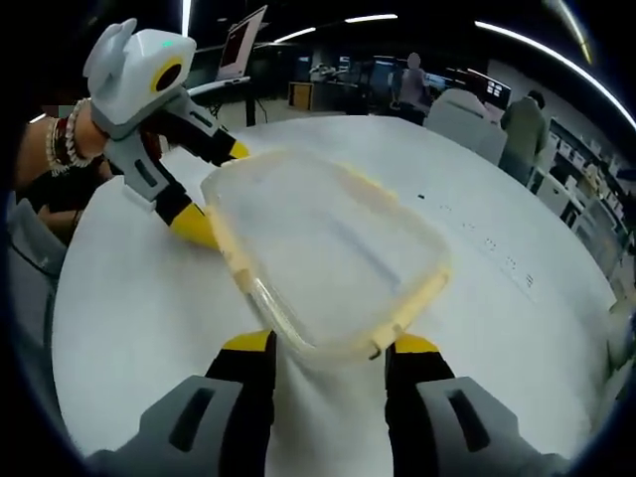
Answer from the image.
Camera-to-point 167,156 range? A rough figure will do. 0.37 meters
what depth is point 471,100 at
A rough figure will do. 1.12 meters
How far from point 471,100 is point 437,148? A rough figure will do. 1.37 meters
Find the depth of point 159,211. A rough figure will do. 0.12 meters
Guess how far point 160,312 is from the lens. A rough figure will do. 0.13 meters
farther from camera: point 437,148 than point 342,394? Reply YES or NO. YES
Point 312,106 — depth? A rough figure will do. 4.12 meters
